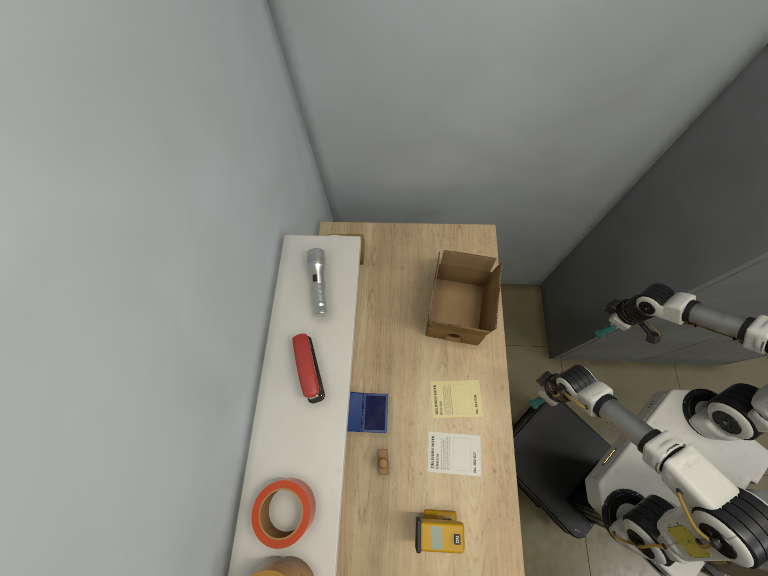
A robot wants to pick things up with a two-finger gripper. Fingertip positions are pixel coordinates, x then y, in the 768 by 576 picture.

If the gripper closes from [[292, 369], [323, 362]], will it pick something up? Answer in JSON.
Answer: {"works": true}

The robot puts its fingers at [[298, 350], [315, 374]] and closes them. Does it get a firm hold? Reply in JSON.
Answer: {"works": false, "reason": "too_narrow"}

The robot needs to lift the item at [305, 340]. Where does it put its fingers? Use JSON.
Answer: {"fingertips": [[295, 369], [320, 362]]}

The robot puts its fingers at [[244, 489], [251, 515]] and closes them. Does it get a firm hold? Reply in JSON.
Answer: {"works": false, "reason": "finger_hits_object"}

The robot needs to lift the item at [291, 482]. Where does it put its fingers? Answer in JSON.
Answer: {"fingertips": [[272, 474], [279, 502]]}

